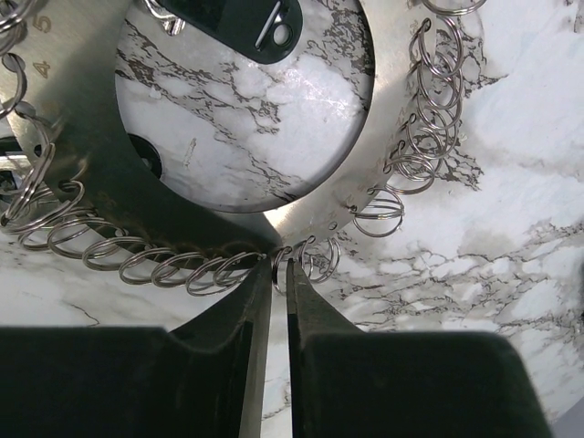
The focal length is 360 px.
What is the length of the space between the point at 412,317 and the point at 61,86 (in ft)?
0.72

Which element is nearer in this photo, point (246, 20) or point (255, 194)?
point (246, 20)

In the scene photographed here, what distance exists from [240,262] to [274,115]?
6.2cm

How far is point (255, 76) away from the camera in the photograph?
0.12 m

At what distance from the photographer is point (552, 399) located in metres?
0.48

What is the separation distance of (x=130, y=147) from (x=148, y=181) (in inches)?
0.50

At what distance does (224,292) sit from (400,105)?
108 mm

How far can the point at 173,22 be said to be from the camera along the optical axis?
3.95 inches

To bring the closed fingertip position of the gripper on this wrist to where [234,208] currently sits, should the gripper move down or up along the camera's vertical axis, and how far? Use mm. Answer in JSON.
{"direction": "up", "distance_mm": 24}

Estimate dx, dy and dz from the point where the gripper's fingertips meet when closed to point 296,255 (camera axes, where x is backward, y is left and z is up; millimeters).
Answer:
(-13, -7, 4)

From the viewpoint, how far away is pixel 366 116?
141 millimetres

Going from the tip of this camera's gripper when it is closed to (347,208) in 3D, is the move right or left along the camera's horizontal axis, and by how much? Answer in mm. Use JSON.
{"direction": "right", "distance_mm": 30}

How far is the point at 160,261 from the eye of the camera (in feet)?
0.45

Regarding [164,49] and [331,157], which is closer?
[164,49]

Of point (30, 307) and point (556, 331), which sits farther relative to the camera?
point (556, 331)

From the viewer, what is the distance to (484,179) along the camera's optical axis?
18.9cm

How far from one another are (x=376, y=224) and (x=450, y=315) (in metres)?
0.12

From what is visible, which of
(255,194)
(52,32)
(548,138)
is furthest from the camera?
(548,138)

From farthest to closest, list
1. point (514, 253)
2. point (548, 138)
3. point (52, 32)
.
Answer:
point (514, 253)
point (548, 138)
point (52, 32)

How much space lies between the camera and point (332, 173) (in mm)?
148

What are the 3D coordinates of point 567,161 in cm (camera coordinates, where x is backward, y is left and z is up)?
(-21.0, -16.2, 3.7)

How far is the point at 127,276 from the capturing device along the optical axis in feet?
0.45

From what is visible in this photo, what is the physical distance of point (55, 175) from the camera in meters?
0.11

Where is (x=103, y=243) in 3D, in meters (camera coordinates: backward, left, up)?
(-0.124, 0.067, -0.007)

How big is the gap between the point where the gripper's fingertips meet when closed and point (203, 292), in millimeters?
35

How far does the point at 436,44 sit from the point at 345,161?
56 mm

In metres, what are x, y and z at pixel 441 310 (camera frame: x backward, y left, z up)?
(-0.242, -0.100, -0.059)
